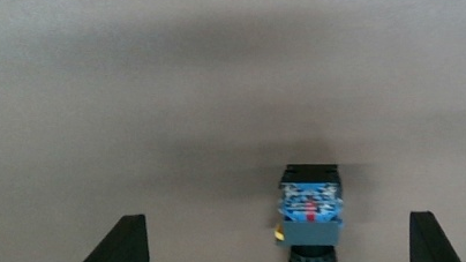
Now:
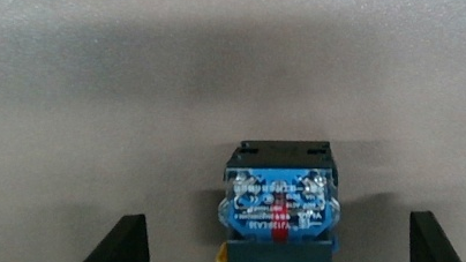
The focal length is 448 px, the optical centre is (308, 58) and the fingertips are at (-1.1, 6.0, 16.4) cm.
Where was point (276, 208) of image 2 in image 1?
[308, 204]
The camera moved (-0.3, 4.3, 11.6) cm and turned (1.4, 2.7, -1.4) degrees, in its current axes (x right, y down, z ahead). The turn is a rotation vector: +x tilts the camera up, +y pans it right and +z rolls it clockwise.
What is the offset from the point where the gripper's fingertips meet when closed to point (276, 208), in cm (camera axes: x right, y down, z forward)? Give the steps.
In image 1: (308, 204)
Lens distortion: small
With the camera's turn undone = (308, 204) rotated by (-1.4, -2.7, 1.4) degrees = (283, 216)
Disparity in y = 216 - 208 = 8 px, too small to triangulate
Depth by eye ~ 12.5 cm
Right of the camera = (x - centre x) * depth / focal length = (276 - 308) * 12.5 / 448 = -0.9 cm
Down from the camera = (y - centre y) * depth / focal length = (208 - 58) * 12.5 / 448 = 4.2 cm
Offset = (right, down, depth) - fingertips = (-0.9, 4.2, 12.5) - (-1.1, 6.0, 16.4) = (0.2, -1.8, -3.9) cm
Would the fingertips close on that exact spot? no
